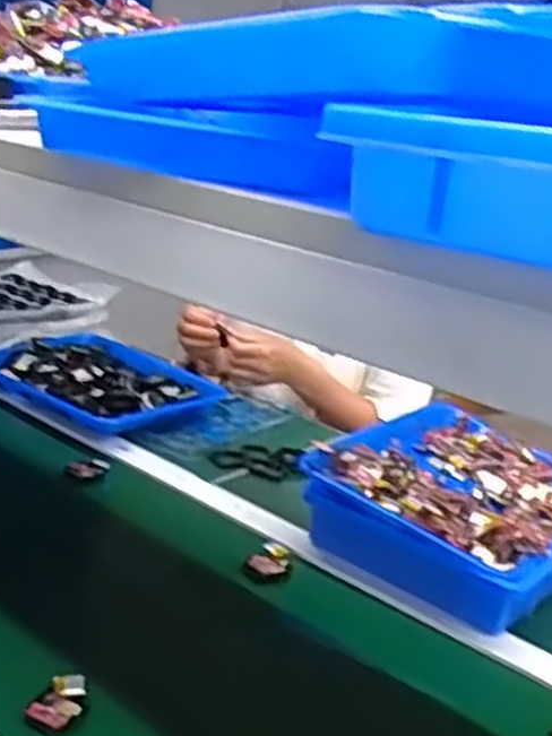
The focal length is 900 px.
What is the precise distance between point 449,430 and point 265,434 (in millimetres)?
252

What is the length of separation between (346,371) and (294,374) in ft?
0.418

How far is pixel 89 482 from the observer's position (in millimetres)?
1021

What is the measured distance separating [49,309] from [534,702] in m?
0.941

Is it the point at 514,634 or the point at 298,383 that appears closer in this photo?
the point at 514,634

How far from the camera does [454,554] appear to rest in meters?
0.831

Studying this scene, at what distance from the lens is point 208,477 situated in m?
1.057

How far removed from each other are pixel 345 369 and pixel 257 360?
0.162m

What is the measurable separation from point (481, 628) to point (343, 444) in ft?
0.776

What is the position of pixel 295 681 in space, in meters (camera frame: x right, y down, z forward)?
(0.026, 0.418, 1.184)

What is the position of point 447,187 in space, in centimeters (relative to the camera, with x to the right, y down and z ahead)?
(5.7, -6.1, 31.3)

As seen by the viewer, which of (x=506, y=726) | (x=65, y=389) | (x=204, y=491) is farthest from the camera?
(x=65, y=389)

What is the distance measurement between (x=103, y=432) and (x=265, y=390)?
12.35 inches

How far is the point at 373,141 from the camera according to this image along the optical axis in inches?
12.51

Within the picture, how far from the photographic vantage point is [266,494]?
104.6 cm

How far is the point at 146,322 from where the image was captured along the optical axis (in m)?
1.969

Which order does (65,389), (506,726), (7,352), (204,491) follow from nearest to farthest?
(506,726)
(204,491)
(65,389)
(7,352)

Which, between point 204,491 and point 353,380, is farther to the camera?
point 353,380

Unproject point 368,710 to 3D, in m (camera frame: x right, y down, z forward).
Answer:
(0.119, 0.445, 1.161)

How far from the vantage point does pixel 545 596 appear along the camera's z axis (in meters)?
0.879

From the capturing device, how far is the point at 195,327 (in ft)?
4.188

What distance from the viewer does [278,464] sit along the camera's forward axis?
1.091 meters

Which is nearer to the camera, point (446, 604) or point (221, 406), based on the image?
point (446, 604)
